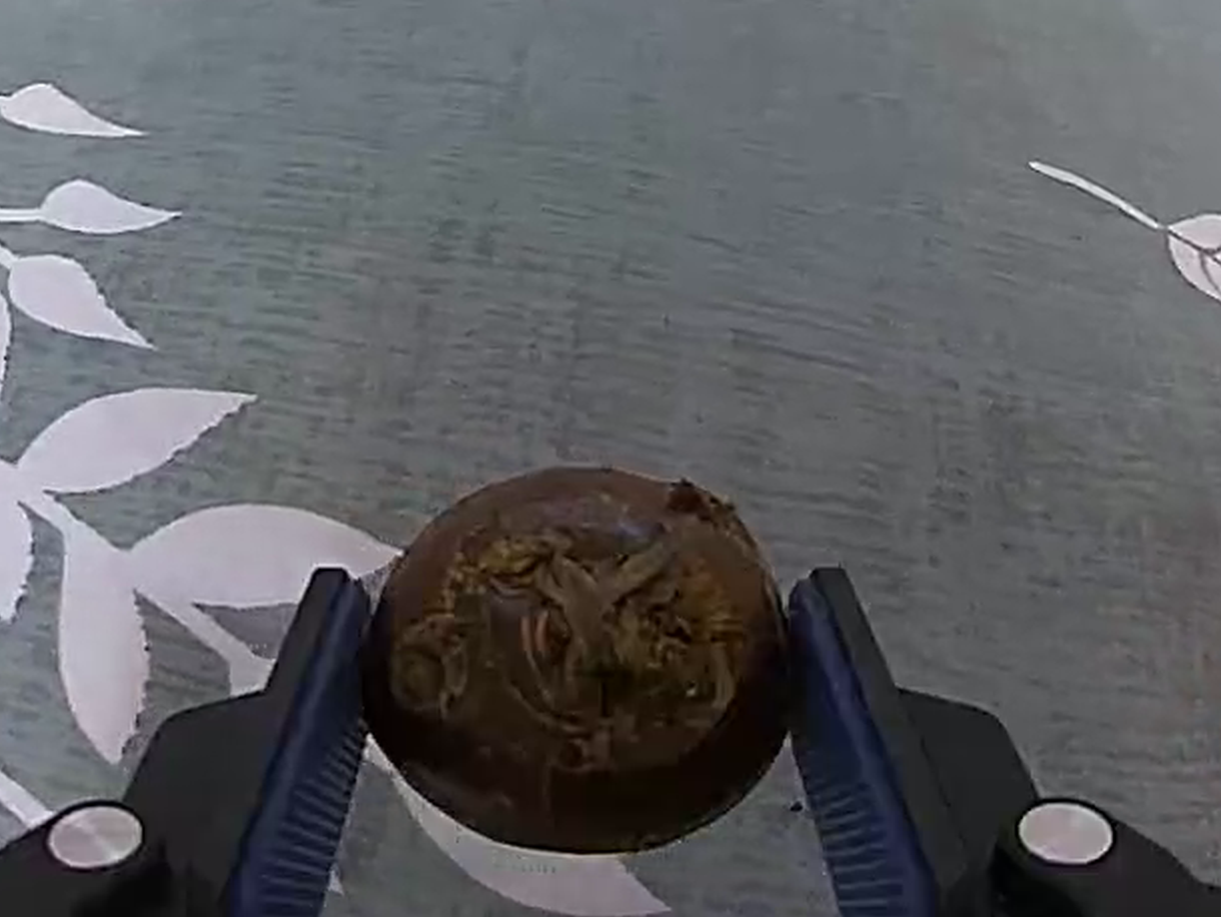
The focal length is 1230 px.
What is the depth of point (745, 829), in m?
0.156
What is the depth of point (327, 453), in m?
0.190
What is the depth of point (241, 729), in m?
0.094
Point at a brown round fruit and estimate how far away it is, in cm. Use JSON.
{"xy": [577, 643], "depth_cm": 10.7}
